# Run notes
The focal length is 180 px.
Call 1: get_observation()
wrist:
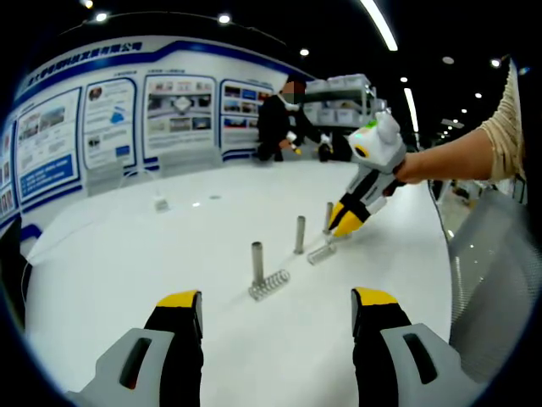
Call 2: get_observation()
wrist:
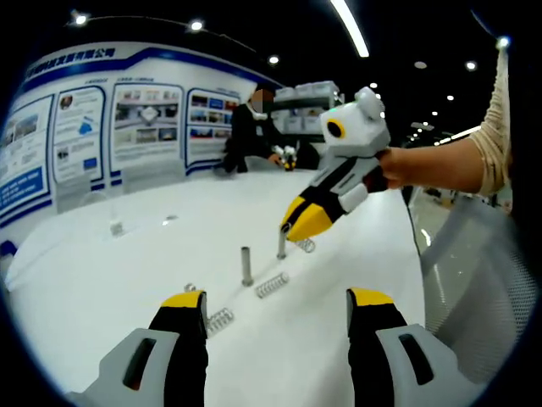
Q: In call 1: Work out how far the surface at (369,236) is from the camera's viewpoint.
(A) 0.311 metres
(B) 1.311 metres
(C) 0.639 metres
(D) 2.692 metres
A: A
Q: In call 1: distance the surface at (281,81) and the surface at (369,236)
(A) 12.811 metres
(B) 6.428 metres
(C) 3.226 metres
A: C
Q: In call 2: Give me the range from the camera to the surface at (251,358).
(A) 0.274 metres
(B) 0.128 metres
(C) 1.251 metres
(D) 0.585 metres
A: B
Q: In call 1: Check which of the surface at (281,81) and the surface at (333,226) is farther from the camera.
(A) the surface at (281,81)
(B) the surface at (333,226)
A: A
